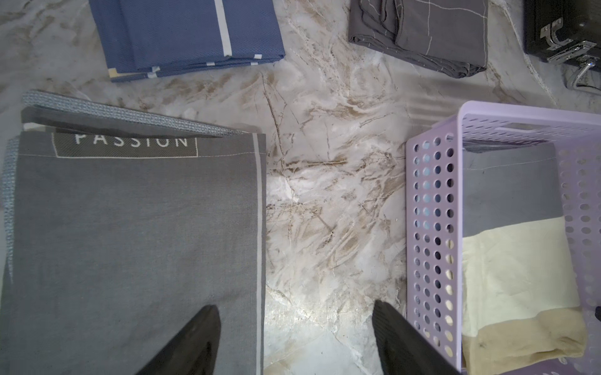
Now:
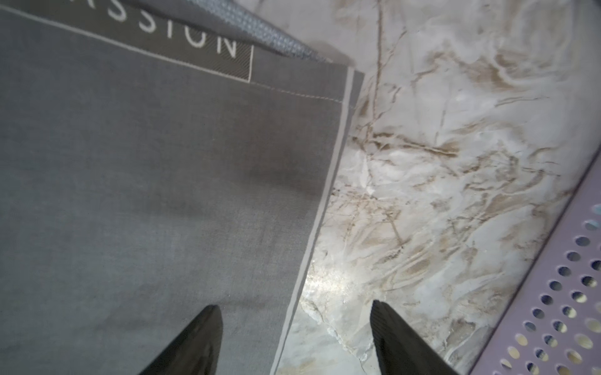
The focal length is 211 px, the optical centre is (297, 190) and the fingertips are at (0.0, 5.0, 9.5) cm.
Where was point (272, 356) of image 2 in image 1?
[254, 336]
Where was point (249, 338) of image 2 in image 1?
[234, 324]
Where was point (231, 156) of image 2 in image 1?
[194, 200]
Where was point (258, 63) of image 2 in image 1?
[200, 146]
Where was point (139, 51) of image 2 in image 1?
[132, 158]
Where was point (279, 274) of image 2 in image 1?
[243, 269]
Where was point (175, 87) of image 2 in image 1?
[155, 171]
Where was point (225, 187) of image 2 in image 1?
[195, 220]
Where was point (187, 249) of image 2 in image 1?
[178, 269]
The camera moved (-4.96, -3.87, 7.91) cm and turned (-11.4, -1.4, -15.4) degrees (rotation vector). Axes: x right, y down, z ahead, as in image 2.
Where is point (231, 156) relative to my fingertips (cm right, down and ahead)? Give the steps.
Same point in image 1: (194, 200)
Lens distortion: small
Without the rotation = (194, 200) rotated by (11.4, 1.4, 15.4) degrees = (205, 131)
Disparity in x = 205 − 231 = -26 px
Pixels from centre = 205 − 297 = -92 px
Depth = (focal length × move right − pixels from centre × move ahead) ÷ disparity = (211 × (-4.96) − (-92) × 7.91) ÷ (-26) = (-1046.56 − (-727.72)) ÷ (-26) = -318.84 ÷ (-26) = 12.3 cm
Right of the camera = (x − centre x) × depth ÷ focal length = (231 − 297) × 12.3 ÷ 211 = -3.8 cm
Down from the camera = (y − centre y) × depth ÷ focal length = (156 − 190) × 12.3 ÷ 211 = -2.0 cm
From the fingertips = (right, down, depth) − fingertips = (-3.8, -2.0, 12.3) − (0.0, 5.0, 9.5) = (-3.8, -7.0, 2.8) cm
Between the fingers? no
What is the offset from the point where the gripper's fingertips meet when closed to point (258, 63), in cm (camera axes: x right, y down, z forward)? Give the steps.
Same point in image 1: (200, 146)
Lens distortion: small
Without the rotation = (200, 146) rotated by (11.4, 1.4, 15.4) degrees = (221, 75)
Disparity in x = 221 − 258 = -37 px
Pixels from centre = 221 − 297 = -76 px
Depth = (focal length × move right − pixels from centre × move ahead) ÷ disparity = (211 × (-4.96) − (-76) × 7.91) ÷ (-37) = (-1046.56 − (-601.16)) ÷ (-37) = -445.4 ÷ (-37) = 12.0 cm
Right of the camera ≈ -2.3 cm
Down from the camera ≈ -6.8 cm
From the fingertips = (right, down, depth) − fingertips = (-2.3, -6.8, 12.0) − (0.0, 5.0, 9.5) = (-2.3, -11.8, 2.5) cm
Between the fingers? no
